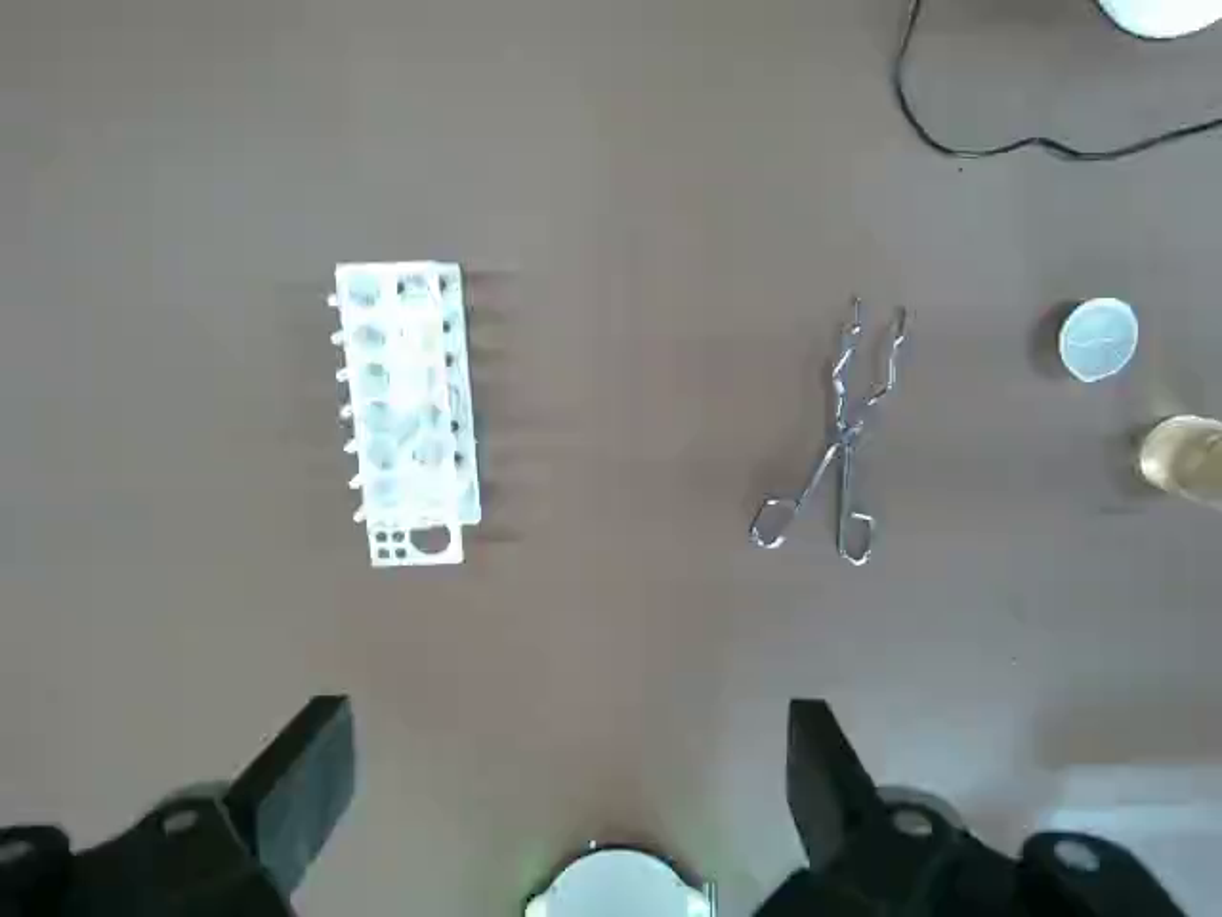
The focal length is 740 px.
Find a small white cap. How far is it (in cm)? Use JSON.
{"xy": [1096, 342], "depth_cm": 61.0}
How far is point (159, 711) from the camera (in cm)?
69.7
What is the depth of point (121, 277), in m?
0.596
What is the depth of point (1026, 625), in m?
0.699
